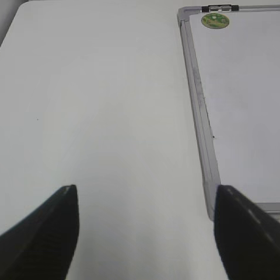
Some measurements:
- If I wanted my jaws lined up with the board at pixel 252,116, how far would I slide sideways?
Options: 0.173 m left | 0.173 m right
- 0.173 m right
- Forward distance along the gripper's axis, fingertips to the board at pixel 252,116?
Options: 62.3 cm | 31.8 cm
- 31.8 cm
